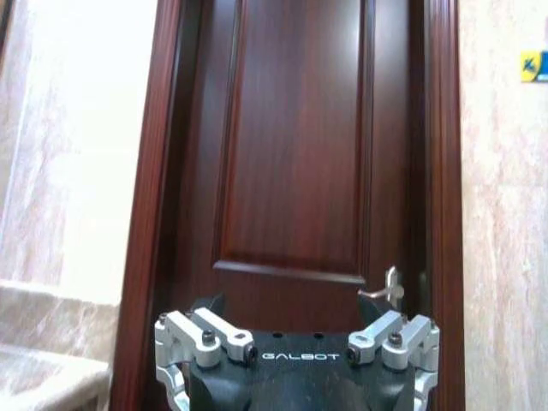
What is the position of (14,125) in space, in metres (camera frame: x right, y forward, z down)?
(-0.777, 0.809, -0.177)

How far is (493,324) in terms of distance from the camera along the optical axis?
2.024 ft

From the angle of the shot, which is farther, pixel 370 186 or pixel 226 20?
pixel 226 20

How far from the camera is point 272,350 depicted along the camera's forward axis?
0.426 feet

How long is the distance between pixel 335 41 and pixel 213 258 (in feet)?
2.01

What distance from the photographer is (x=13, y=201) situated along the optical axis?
77.1 cm

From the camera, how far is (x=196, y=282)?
78.2cm

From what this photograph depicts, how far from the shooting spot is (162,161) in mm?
733

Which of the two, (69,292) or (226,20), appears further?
(226,20)

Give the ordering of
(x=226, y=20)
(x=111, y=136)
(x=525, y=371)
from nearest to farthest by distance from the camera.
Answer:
(x=525, y=371), (x=111, y=136), (x=226, y=20)

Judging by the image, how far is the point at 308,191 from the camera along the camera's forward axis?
0.80 meters

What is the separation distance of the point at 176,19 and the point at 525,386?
1.10 meters

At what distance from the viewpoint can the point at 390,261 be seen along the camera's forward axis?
74.9 centimetres

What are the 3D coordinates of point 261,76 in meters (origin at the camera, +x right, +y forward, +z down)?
(-0.054, 0.863, -0.302)

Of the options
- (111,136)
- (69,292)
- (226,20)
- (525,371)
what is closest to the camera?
(525,371)

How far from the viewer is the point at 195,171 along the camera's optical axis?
0.83m

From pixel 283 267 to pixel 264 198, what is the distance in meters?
0.16

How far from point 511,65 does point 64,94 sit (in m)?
1.23

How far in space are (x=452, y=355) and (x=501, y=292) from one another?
0.16m

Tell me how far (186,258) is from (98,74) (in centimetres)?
48.4

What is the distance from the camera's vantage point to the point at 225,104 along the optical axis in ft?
2.81

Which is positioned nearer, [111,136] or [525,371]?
[525,371]

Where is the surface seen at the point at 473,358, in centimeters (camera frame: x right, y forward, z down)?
(43.0, 61.2, 25.3)
